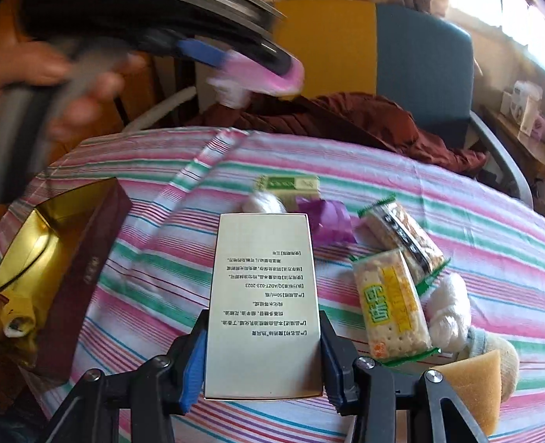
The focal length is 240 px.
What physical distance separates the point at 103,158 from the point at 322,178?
54.2 cm

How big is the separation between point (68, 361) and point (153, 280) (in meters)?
0.140

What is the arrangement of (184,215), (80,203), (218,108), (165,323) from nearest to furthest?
(165,323)
(184,215)
(80,203)
(218,108)

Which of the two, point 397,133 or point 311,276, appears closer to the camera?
point 311,276

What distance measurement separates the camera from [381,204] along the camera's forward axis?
0.253m

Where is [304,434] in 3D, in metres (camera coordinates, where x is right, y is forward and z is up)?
(0.025, 0.120, -0.148)

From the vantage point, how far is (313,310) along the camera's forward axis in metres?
0.100

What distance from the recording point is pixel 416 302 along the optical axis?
16.0 centimetres

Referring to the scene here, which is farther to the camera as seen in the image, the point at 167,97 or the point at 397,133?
the point at 167,97

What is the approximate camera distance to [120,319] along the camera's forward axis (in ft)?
0.622

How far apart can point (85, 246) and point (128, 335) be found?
0.115 meters

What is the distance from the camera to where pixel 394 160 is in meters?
0.344

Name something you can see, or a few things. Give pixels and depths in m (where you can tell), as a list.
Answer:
- green-and-white packet (291, 184): 0.264 m
- striped tablecloth (459, 229): 0.242 m
- tan sponge wedge (474, 385)
- purple wrapper (328, 219): 0.220 m
- pale printed carton (263, 303): 0.102 m

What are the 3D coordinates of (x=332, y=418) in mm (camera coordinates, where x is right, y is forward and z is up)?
(46, 127, -139)

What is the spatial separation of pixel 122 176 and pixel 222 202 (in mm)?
253

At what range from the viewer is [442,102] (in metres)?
0.611

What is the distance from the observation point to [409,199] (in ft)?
0.920

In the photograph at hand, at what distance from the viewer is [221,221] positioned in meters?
0.133
